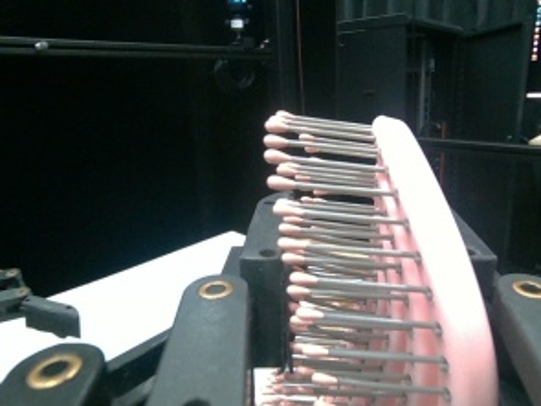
The spot at <171, 61> lies at roughly 1.33 metres from the camera.
The spot at <386, 46> lies at roughly 1.49 metres from the camera.
The spot at <28, 105> lies at roughly 1.09 metres from the camera.
The spot at <453, 98> lies at roughly 1.78 metres from the camera.
The spot at <208, 35> lies at roughly 1.39 metres from the camera.
